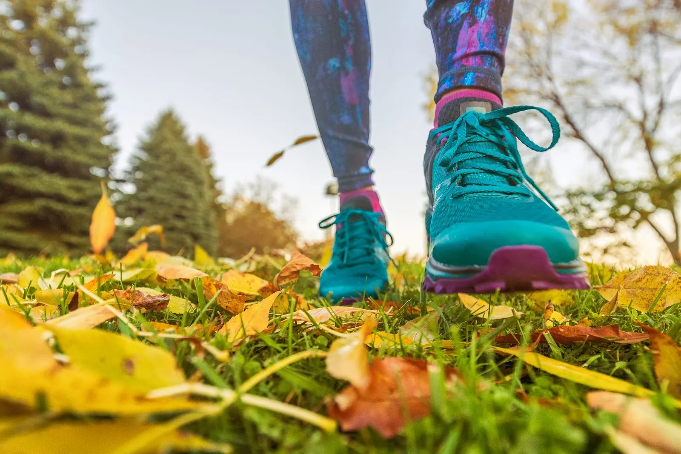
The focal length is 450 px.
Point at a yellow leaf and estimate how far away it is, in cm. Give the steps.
Pixel: (576, 372)
Edge pixels: (493, 346), (679, 404)
Size in the image = sqrt((679 - 493)^2 + (404 - 346)^2) = 195 px
True size: about 9.0 cm
Distance from the camera = focal length * true size / size in the image = 450 * 9.0 / 195 = 20.8 cm
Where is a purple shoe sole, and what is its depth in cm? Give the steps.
Pixel: (510, 274)
Edge pixels: (424, 281), (585, 273)
Size in the image = sqrt((585 - 424)^2 + (281 - 273)^2) = 161 px
True size: about 10.1 cm
Distance from the camera = focal length * true size / size in the image = 450 * 10.1 / 161 = 28.2 cm
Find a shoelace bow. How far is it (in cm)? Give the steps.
Pixel: (503, 153)
Edge pixels: (442, 152), (556, 142)
Size in the image = sqrt((556 - 442)^2 + (152 - 142)^2) = 114 px
True size: about 9.0 cm
Distance from the camera = focal length * true size / size in the image = 450 * 9.0 / 114 = 35.5 cm
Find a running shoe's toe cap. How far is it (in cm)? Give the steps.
Pixel: (497, 237)
Edge pixels: (432, 245), (576, 238)
Size in the image = sqrt((576 - 432)^2 + (245 - 238)^2) = 144 px
True size: about 9.3 cm
Distance from the camera = focal length * true size / size in the image = 450 * 9.3 / 144 = 29.1 cm
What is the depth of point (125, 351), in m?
0.177
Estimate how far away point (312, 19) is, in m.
0.483
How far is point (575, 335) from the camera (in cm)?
26.2
